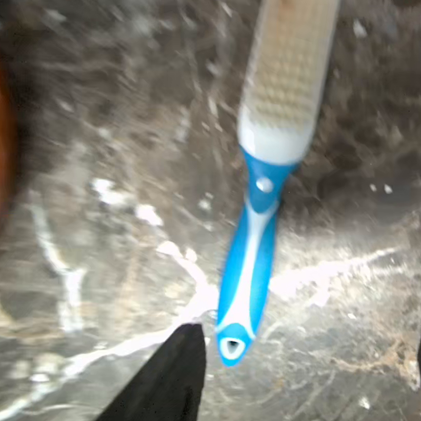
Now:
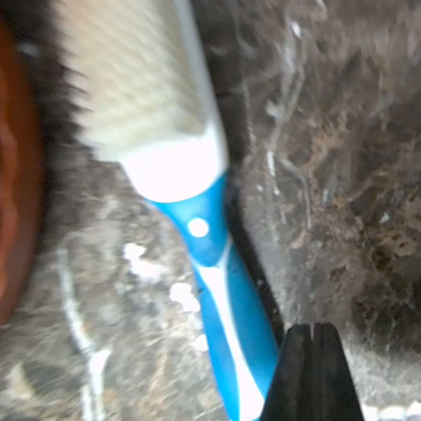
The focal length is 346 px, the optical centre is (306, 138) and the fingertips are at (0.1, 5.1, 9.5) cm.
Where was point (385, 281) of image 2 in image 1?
[298, 183]
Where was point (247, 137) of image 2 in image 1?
[194, 88]
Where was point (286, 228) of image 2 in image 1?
[227, 153]
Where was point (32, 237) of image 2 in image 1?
[5, 184]
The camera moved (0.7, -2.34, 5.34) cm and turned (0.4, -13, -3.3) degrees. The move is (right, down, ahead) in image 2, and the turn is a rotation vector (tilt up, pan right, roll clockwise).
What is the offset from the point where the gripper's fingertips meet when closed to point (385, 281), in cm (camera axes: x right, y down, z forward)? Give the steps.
In image 1: (298, 183)
Lens distortion: small
With the camera's turn undone = (298, 183) rotated by (-0.4, 13, 3.3) degrees = (375, 188)
Parallax in y = 188 - 281 = -93 px
Pixels from centre = 188 - 138 = 50 px
Depth = (focal length * move down - pixels from centre * move ahead) / parallax = (346 * (-2.34) - 50 * 5.34) / (-93) = (-809.64 - 267) / (-93) = -1076.64 / (-93) = 11.6 cm
Right of the camera ≈ 2.6 cm
Down from the camera ≈ 4.5 cm
Offset = (right, down, depth) - fingertips = (2.6, 4.5, 11.6) - (0.1, 5.1, 9.5) = (2.5, -0.6, 2.1) cm
Is that point where the fingertips would close? no
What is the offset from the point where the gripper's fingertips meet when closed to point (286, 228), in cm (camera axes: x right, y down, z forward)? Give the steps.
In image 1: (227, 153)
Lens distortion: small
With the camera's turn undone = (227, 153) rotated by (-0.4, 13, 3.3) degrees = (306, 153)
Parallax in y = 153 - 228 = -75 px
Pixels from centre = 153 - 138 = 15 px
Depth = (focal length * move down - pixels from centre * move ahead) / parallax = (346 * (-2.34) - 15 * 5.34) / (-75) = (-809.64 - 80.1) / (-75) = -889.74 / (-75) = 11.9 cm
Right of the camera ≈ -0.7 cm
Down from the camera ≈ 2.9 cm
Offset = (right, down, depth) - fingertips = (-0.7, 2.9, 11.9) - (0.1, 5.1, 9.5) = (-0.8, -2.2, 2.4) cm
Is that point where the fingertips would close? no
